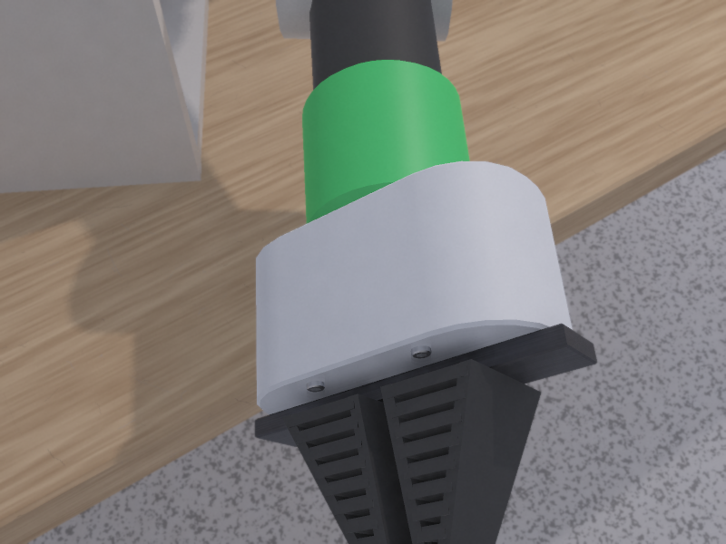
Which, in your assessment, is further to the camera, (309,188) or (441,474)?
(309,188)

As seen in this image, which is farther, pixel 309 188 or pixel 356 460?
pixel 309 188

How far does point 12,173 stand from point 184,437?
6.53 inches

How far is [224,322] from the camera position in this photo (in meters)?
0.354

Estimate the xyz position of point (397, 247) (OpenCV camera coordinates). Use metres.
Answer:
(0.009, -0.006, 0.194)

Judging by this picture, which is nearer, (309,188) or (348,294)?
(348,294)

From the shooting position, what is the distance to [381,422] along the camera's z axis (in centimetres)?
20.0

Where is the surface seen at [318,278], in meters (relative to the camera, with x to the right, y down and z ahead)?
(-0.012, 0.002, 0.208)

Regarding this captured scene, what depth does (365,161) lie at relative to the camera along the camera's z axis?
0.213m

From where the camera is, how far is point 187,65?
43.7 centimetres

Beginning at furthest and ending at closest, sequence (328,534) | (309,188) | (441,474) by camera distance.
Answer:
(328,534) > (309,188) > (441,474)

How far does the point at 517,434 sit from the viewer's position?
0.197 metres

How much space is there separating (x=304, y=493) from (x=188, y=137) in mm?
833

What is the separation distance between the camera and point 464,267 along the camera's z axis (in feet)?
0.599

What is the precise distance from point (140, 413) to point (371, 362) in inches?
6.77

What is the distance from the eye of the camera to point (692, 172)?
1.461 meters

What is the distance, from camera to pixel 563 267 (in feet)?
4.390

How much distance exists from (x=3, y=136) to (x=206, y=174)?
98mm

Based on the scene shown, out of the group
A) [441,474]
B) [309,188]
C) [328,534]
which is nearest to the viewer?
[441,474]

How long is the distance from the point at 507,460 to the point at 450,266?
0.172 feet

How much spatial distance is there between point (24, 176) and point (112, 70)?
0.090 m

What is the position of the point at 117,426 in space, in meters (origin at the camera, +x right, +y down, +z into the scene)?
(-0.104, 0.066, 0.326)

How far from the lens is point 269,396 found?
21.2 centimetres
